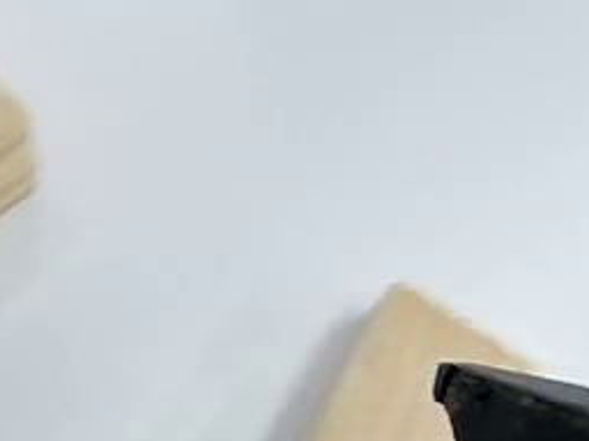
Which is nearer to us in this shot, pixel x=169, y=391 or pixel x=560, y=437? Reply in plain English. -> The closer one is pixel x=560, y=437.
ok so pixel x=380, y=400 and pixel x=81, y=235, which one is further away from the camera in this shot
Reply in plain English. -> It would be pixel x=81, y=235.
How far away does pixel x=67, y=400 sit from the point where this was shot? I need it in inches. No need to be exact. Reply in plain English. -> Estimated at 6 inches.
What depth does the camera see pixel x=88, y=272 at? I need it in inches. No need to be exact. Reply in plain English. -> Roughly 7 inches from the viewpoint.
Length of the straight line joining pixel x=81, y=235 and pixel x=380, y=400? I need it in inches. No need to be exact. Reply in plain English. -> About 3 inches, straight-line.
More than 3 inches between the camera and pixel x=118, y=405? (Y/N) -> Y.
